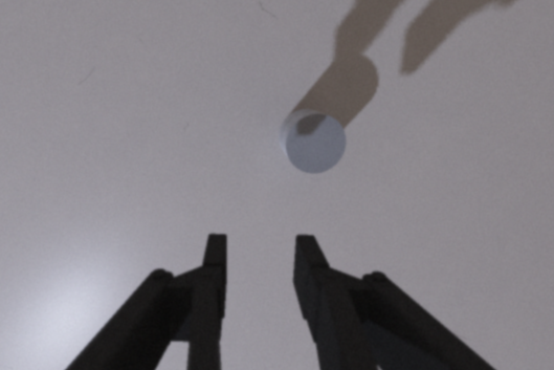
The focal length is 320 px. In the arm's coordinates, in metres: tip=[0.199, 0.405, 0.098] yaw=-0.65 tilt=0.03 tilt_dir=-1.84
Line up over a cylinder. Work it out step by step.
Cylinder: at (312, 140)
Where the gripper would land: (251, 193)
Gap right in the image ≈ 0.032 m
Gap up in the image ≈ 0.042 m
Image right, in the arm's axes = (cos(yaw), sin(yaw)) = (cos(-0.65), sin(-0.65)) = (0.796, -0.605)
Image up, in the arm's axes = (-sin(yaw), cos(yaw)) = (0.605, 0.796)
Move = gap right · image right + gap up · image up = 0.032 · (0.796, -0.605) + 0.042 · (0.605, 0.796) = (0.051, 0.014) m
Goal = tip + move = (0.199, 0.405) + (0.051, 0.014) = (0.250, 0.419) m
Distance to move = √(0.051² + 0.014²) = 0.053 m
Lined up already (within 0.02 m)? 0.053 ≥ 0.02, so no
